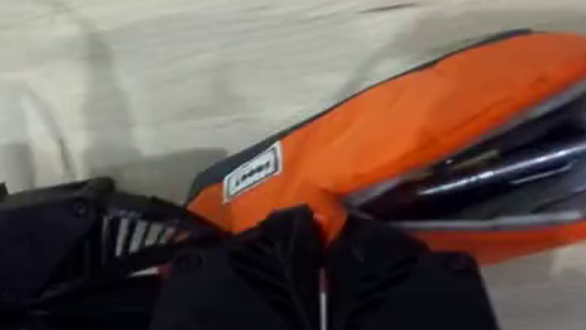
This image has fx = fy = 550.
When the pens located at [492, 170] and the spot at [149, 17] are compared by camera distance, the farther is the spot at [149, 17].
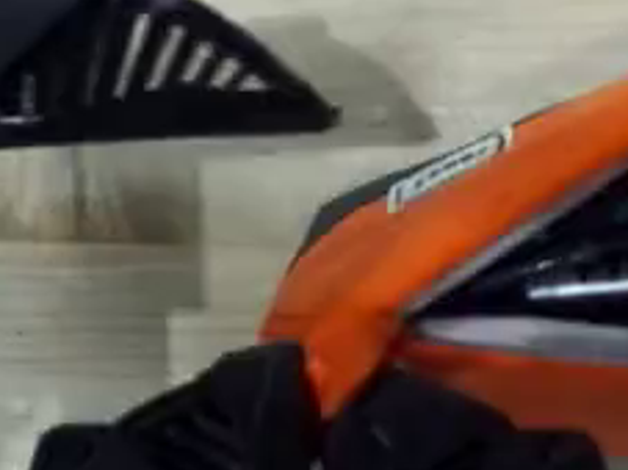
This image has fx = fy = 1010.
When the spot at [482, 338] and the spot at [527, 81] are compared by camera distance, the farther is the spot at [527, 81].
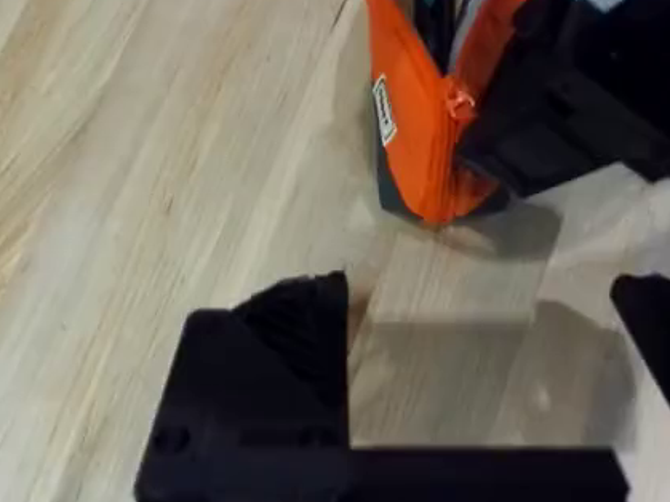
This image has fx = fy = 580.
When the spot at [72, 13] and the orange pencil pouch located at [432, 111] are compared by camera distance, the farther is the spot at [72, 13].
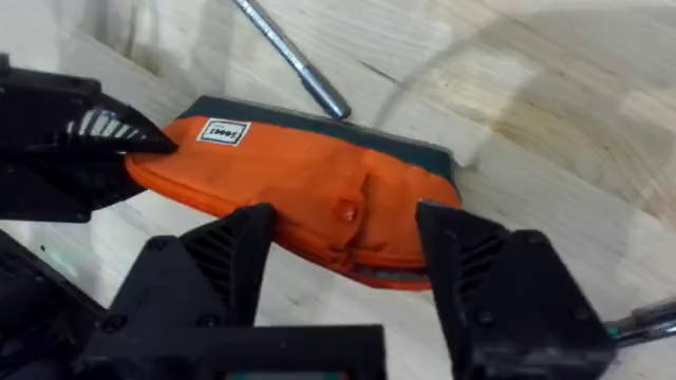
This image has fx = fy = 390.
When the spot at [389, 307] and the spot at [15, 112] are compared by camera distance, the farther is the spot at [389, 307].
